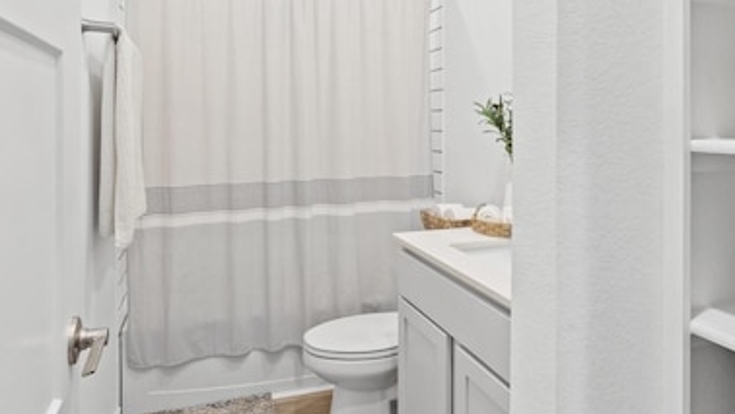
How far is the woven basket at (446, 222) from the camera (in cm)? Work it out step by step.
Endpoints: (420, 219), (471, 219)
Real span ≈ 19.4 cm
Span in pixels = 471 − 420 = 51 px
Focal length ≈ 570 px
Depth = focal length × real span / span in pixels = 570 × 19.4 / 51 = 216.8 cm
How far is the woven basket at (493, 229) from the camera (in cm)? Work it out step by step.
Endpoints: (470, 227), (511, 231)
Real span ≈ 13.6 cm
Span in pixels = √((511 − 470)² + (231 − 227)²) = 41 px
Depth = focal length × real span / span in pixels = 570 × 13.6 / 41 = 189.1 cm
